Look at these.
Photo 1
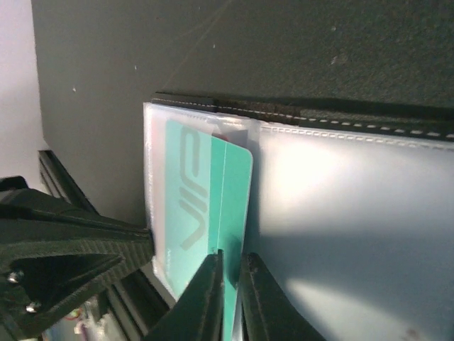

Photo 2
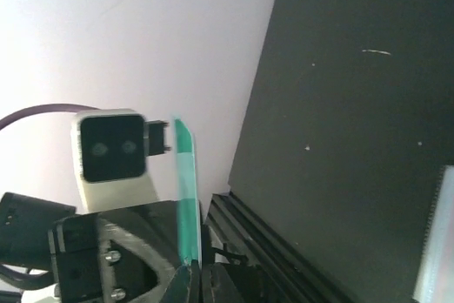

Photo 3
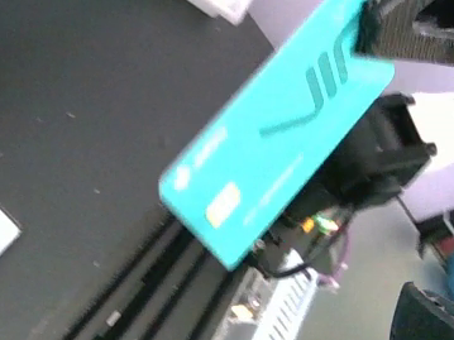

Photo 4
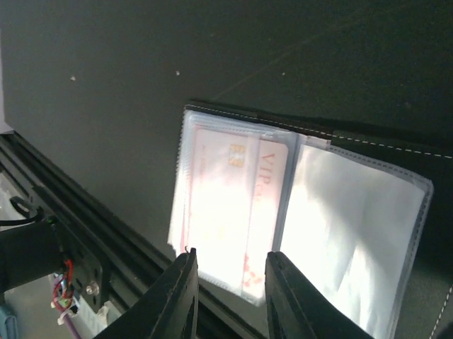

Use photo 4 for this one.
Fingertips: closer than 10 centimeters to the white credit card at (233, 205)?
Yes

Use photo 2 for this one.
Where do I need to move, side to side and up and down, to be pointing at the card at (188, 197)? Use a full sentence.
The offset is 0.5 centimeters to the left and 0.1 centimeters up.

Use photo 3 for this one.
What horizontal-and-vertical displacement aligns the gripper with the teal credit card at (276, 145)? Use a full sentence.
Move 2.9 centimeters to the right and 1.2 centimeters up to align with the teal credit card at (276, 145).

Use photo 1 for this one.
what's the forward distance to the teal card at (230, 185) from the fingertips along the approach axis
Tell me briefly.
1.2 centimeters.

